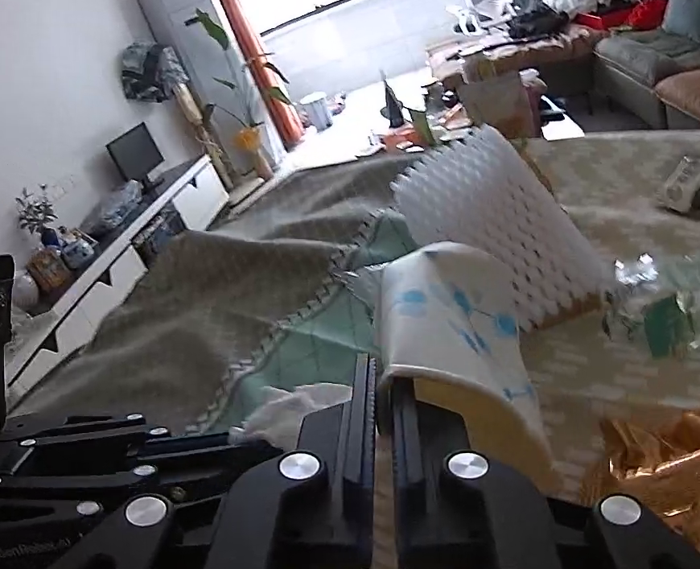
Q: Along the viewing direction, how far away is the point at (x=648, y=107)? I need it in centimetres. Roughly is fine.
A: 151 centimetres
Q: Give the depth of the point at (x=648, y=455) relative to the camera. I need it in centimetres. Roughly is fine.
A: 15 centimetres
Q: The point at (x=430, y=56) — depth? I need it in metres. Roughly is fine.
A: 4.20 metres
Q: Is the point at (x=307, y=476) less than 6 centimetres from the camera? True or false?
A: false
